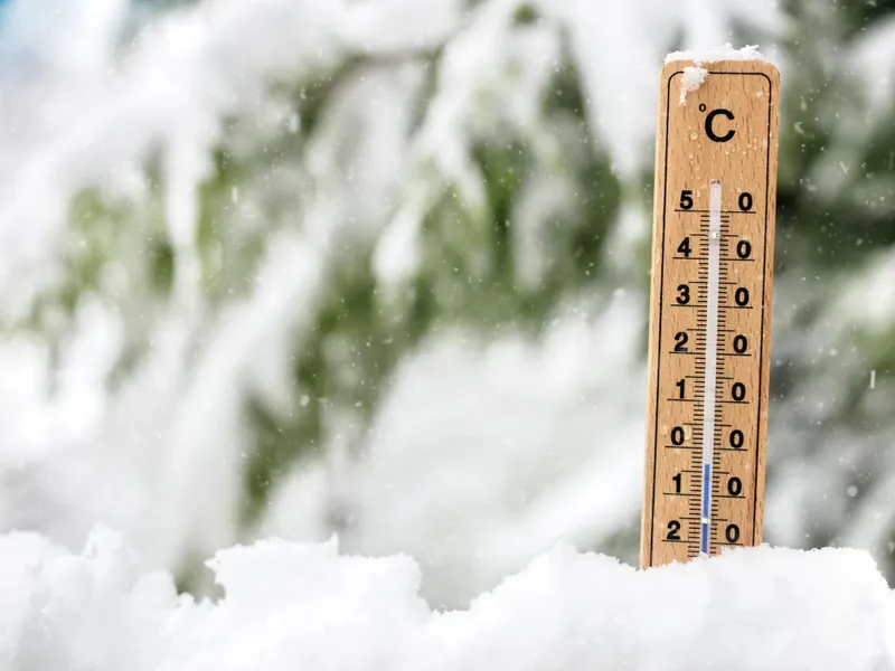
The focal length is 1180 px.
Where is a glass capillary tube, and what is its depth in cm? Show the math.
Position in the image: (709, 358)
Edge pixels: (703, 553), (716, 180)
Apparent size = sqrt((716 - 703)^2 + (553 - 180)^2) = 373 px
True size: about 12.4 cm
Depth = focal length * true size / apparent size = 1180 * 12.4 / 373 = 39.2 cm
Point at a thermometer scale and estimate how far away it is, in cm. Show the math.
Position in the image: (712, 306)
Edge pixels: (698, 553), (721, 60)
Apparent size = sqrt((721 - 698)^2 + (553 - 60)^2) = 494 px
True size: about 16.4 cm
Depth = focal length * true size / apparent size = 1180 * 16.4 / 494 = 39.2 cm
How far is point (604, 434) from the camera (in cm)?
45.1
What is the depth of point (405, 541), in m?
0.46
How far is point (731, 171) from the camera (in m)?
0.39
